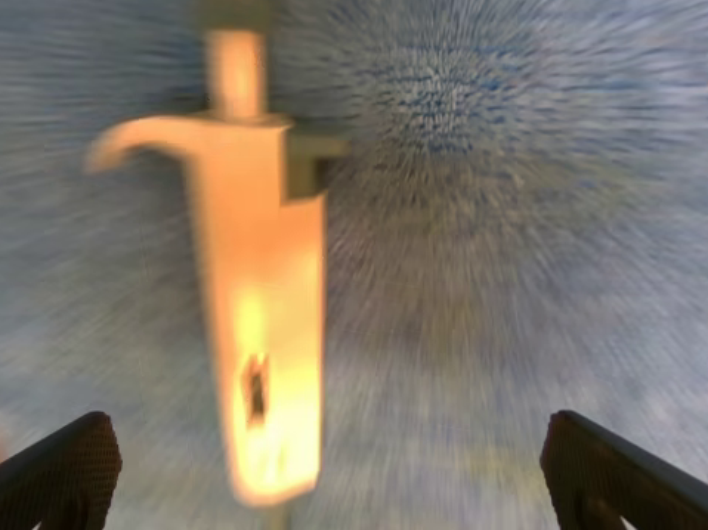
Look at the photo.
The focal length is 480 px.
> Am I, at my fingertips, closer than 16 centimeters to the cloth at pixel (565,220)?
yep
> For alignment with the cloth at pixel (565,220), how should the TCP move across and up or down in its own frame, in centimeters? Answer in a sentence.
The sideways and vertical offset from the gripper's axis to the cloth at pixel (565,220) is 6.0 centimeters right and 3.1 centimeters up.
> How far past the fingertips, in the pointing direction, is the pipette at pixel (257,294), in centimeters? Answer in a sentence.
The forward offset of the pipette at pixel (257,294) from the gripper's fingertips along the approach axis is 3.7 centimeters.
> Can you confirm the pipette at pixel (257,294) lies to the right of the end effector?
nope
